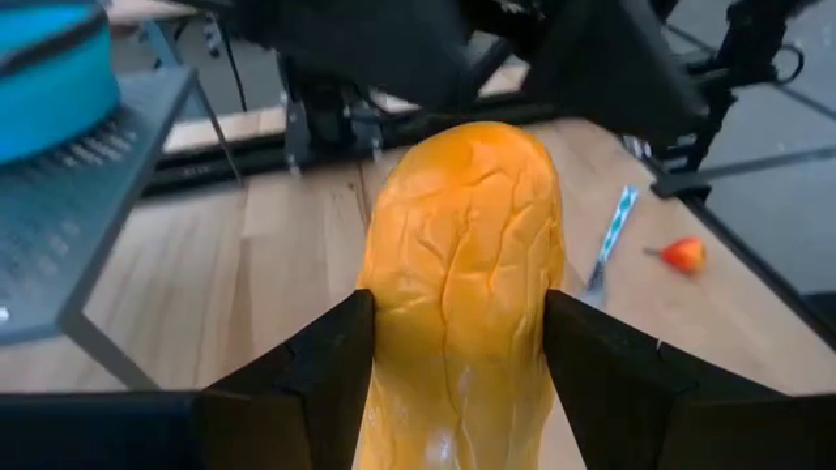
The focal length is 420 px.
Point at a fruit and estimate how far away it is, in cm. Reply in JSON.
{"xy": [463, 261], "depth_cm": 9.6}
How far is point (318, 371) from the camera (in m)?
0.065
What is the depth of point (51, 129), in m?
0.306
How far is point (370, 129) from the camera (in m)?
0.559
